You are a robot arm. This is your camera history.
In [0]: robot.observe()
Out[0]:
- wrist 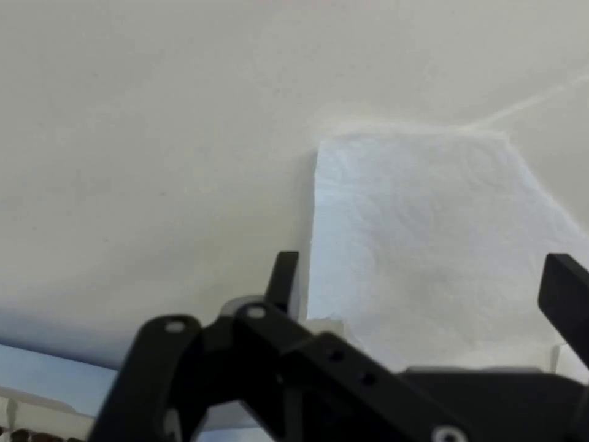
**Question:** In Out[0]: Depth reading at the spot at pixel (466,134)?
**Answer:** 198 mm

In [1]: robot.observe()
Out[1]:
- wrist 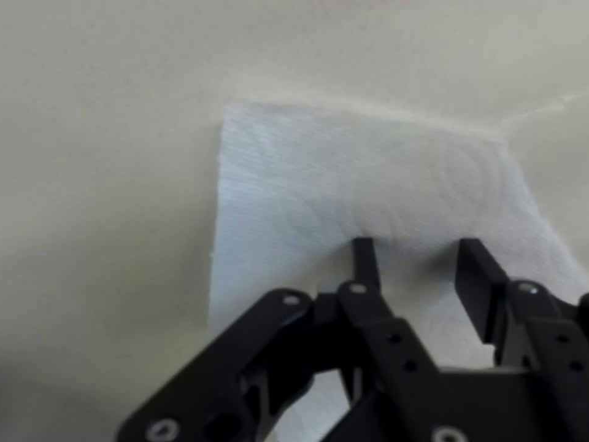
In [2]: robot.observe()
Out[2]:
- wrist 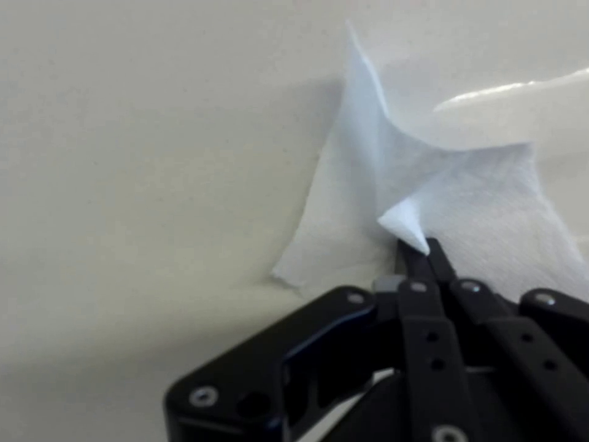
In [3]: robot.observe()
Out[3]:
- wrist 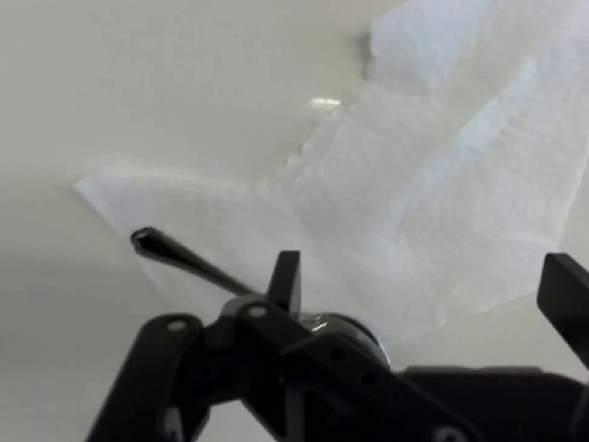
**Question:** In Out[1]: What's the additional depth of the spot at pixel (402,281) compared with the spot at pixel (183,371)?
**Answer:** 74 mm

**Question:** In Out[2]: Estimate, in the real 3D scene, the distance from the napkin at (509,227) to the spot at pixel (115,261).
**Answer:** 151 mm

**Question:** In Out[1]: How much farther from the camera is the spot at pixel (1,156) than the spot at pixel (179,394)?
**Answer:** 62 mm

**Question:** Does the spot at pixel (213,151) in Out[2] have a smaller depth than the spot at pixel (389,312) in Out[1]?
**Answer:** no

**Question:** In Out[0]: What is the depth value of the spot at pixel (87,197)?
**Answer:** 218 mm

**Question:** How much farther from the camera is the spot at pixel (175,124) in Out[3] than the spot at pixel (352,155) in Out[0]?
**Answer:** 41 mm

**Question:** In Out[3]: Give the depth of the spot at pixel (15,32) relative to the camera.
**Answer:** 237 mm

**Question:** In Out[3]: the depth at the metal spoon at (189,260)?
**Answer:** 268 mm

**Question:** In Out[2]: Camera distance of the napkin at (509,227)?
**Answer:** 158 mm

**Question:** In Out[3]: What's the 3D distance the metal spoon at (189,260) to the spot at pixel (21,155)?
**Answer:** 106 mm

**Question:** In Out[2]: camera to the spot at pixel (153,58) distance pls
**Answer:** 157 mm

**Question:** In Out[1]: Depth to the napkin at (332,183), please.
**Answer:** 150 mm

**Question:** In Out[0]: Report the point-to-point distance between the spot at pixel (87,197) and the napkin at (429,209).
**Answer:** 162 mm

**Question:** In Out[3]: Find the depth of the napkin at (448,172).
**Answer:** 239 mm

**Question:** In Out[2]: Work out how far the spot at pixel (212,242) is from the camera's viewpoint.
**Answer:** 176 mm

